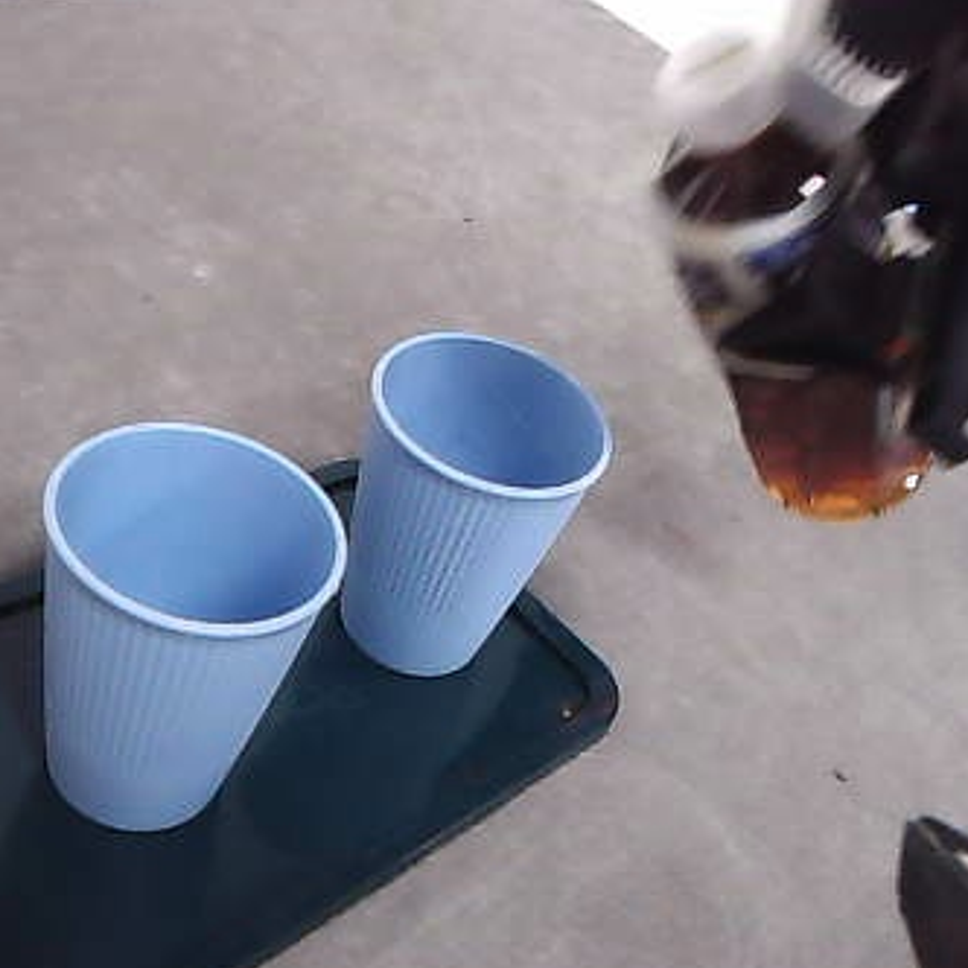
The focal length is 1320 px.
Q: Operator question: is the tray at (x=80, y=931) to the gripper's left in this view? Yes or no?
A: yes
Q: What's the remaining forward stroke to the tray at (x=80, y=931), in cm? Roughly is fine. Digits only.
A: 22
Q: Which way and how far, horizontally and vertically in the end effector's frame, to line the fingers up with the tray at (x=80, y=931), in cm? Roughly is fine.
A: left 10 and down 17
